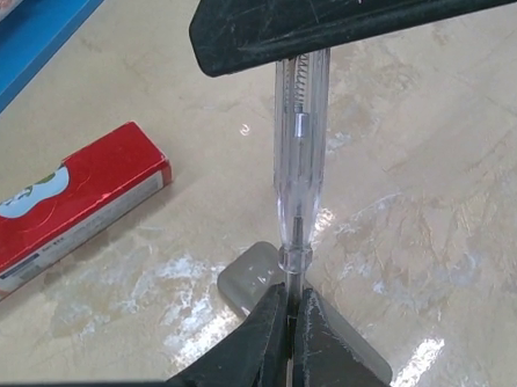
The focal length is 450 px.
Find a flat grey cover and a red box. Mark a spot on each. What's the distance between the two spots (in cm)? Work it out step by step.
Flat grey cover: at (245, 275), depth ~ 30.5 cm
Red box: at (45, 228), depth ~ 27.0 cm
Gap in the image plane ~ 11.9 cm
Depth gap = 30.5 - 27.0 = 3.5 cm
Straight-line distance = sqrt(gap in the image plane**2 + depth gap**2) = sqrt(11.9**2 + 3.5**2) = 12.4 cm
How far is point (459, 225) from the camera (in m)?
0.368
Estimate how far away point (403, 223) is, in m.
0.361
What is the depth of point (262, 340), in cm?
9.9
